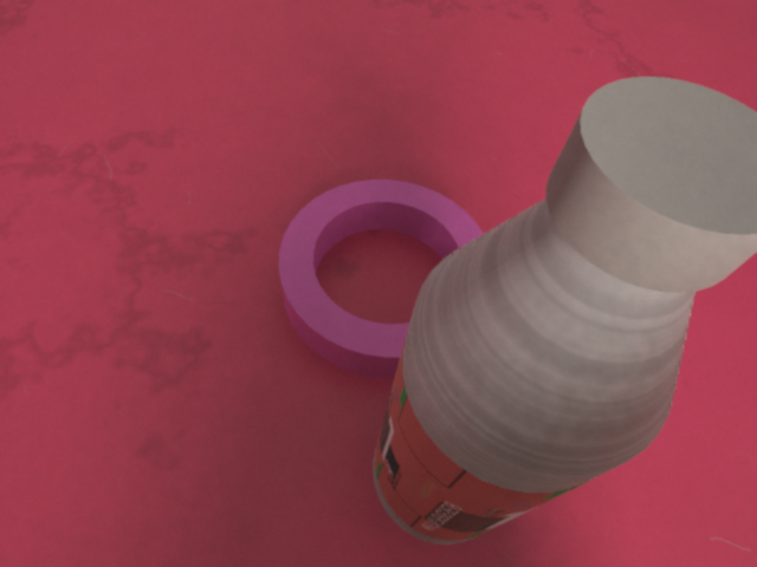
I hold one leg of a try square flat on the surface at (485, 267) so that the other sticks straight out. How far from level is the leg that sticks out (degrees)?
around 25°
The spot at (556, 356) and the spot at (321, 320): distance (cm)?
around 15.8cm
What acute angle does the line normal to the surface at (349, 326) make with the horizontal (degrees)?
around 90°
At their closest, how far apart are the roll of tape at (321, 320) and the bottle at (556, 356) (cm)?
around 1.6cm
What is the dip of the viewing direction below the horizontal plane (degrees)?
around 57°
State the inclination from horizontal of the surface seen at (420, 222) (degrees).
around 90°
